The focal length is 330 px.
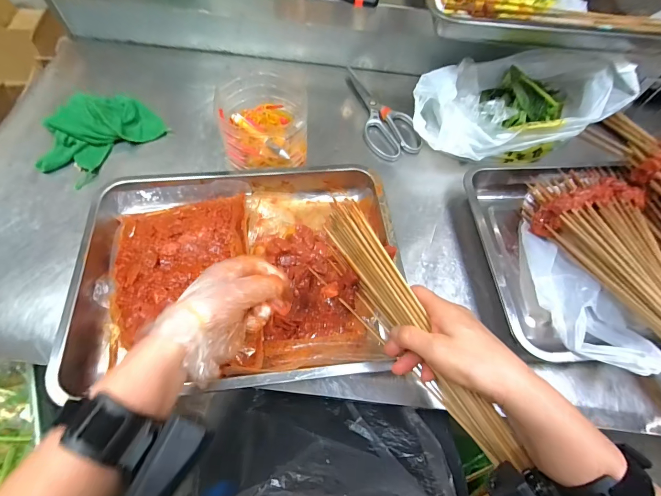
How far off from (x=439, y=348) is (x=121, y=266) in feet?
1.30

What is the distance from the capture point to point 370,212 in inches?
18.98

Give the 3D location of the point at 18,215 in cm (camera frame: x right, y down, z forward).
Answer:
(-44.6, -4.7, 47.1)

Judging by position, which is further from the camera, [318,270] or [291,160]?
[291,160]

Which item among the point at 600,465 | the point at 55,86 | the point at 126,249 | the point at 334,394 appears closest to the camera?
the point at 600,465

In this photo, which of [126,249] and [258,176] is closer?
[126,249]

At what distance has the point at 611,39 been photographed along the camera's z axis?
0.50 metres

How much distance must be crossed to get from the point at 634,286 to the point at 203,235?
1.846ft

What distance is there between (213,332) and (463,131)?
0.46m

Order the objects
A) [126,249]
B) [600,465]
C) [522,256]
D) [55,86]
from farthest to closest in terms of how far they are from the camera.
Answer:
[55,86] > [522,256] > [126,249] > [600,465]

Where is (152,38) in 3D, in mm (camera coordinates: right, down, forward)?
(-373, -441, 692)

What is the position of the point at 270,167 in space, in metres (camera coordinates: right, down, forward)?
(-0.091, -0.122, 0.500)

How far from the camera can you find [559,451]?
0.23 metres

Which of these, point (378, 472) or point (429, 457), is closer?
point (378, 472)

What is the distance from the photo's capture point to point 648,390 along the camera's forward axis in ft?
1.36

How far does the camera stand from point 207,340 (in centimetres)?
27.3

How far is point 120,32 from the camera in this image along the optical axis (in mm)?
681

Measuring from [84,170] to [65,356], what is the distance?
0.30m

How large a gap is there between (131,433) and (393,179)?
22.30 inches

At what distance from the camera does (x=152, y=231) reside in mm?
438

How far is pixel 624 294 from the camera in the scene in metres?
0.43

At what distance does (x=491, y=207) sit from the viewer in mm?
528

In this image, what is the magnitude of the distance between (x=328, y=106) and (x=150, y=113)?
34.7cm
